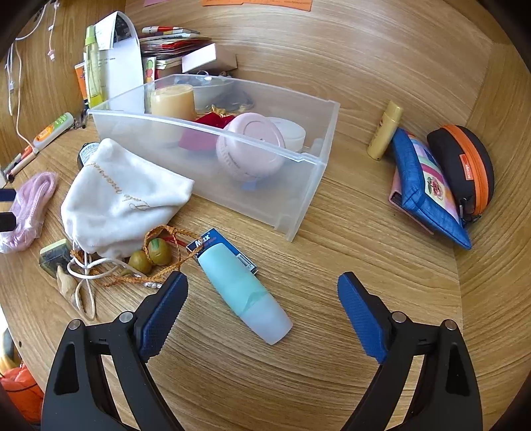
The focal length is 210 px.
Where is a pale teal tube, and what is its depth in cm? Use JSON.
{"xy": [244, 291], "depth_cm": 11.5}
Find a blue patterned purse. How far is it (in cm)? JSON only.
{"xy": [428, 189], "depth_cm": 16.1}
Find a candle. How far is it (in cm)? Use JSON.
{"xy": [172, 101], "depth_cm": 18.5}
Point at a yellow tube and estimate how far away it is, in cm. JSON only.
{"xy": [385, 129], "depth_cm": 24.7}
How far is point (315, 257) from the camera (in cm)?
16.0
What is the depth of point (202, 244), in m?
0.14
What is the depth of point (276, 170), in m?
0.12
